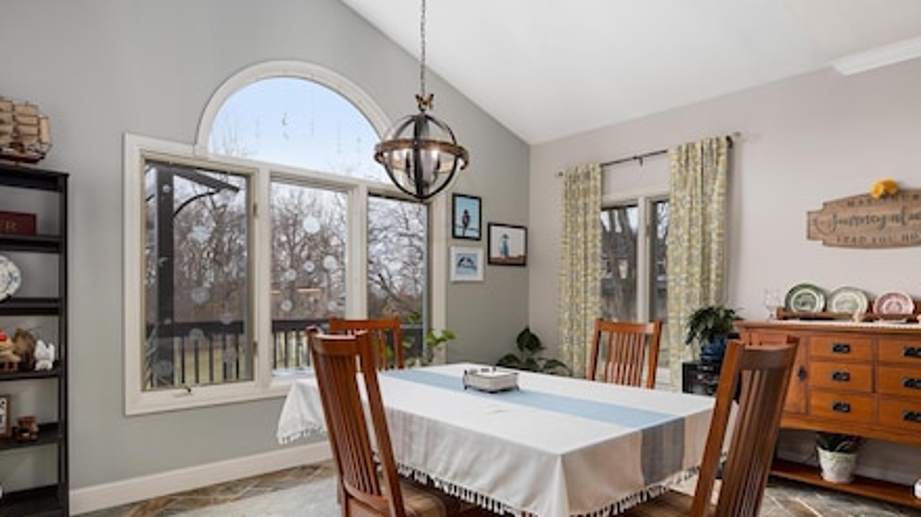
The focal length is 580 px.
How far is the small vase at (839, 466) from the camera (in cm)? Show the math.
Edges: (817, 458), (857, 458)
Real size ≈ 23.6 cm
Size in pixels = 857 - 817 = 40 px
Distance from the camera = focal length * real size / size in pixels = 580 * 23.6 / 40 = 342.2 cm
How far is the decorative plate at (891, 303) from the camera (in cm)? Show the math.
Edges: (872, 305), (915, 305)
Real size ≈ 25.9 cm
Size in pixels = 915 - 872 = 43 px
Distance from the camera = focal length * real size / size in pixels = 580 * 25.9 / 43 = 349.3 cm
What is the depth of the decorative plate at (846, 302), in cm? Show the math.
Edges: (828, 300), (870, 300)
Real size ≈ 26.2 cm
Size in pixels = 870 - 828 = 42 px
Distance from the camera = focal length * real size / size in pixels = 580 * 26.2 / 42 = 361.8 cm
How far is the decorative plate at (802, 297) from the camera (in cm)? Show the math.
Edges: (784, 297), (827, 297)
Real size ≈ 28.3 cm
Size in pixels = 827 - 784 = 43 px
Distance from the camera = focal length * real size / size in pixels = 580 * 28.3 / 43 = 381.7 cm
